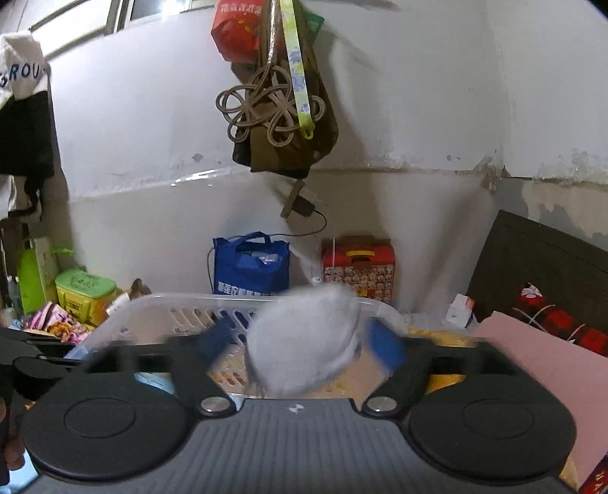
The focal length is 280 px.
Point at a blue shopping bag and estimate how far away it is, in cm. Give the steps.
Pixel: (247, 268)
Edge pixels: (214, 263), (288, 263)
Apparent span = 288 - 214 = 74 px
Physical span ≈ 24.3 cm
Depth = focal length · physical span / apparent span = 280 · 24.3 / 74 = 91.9 cm
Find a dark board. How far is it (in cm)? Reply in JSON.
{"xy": [522, 251], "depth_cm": 79.3}
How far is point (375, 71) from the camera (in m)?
0.827
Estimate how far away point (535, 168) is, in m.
0.749
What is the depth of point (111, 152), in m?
0.848
